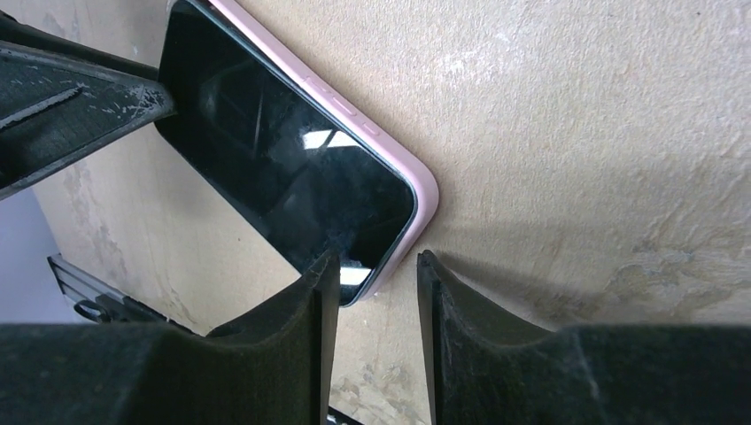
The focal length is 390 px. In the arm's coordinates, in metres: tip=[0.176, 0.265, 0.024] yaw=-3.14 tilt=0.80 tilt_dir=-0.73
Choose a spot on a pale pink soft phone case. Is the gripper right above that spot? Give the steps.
Pale pink soft phone case: pixel (387, 148)
Spot straight below the gripper: (378, 258)
Error right in the image: about 0.000 m
Error up in the image: about 0.043 m
Image right, in the arm's axes = (cos(yaw), sin(yaw)) = (cos(-3.14), sin(-3.14)) = (-1.000, -0.002)
Image up, in the arm's axes = (-sin(yaw), cos(yaw)) = (0.002, -1.000)
Move = error right * image right + error up * image up = 0.000 * (-1.000, -0.002) + 0.043 * (0.002, -1.000) = (0.000, -0.043) m
Goal = tip + move = (0.176, 0.265) + (0.000, -0.043) = (0.176, 0.222) m
Distance to move = sqrt(0.000^2 + (-0.043)^2) = 0.043 m
Lined up (within 0.02 m)? 0.043 >= 0.02, so no
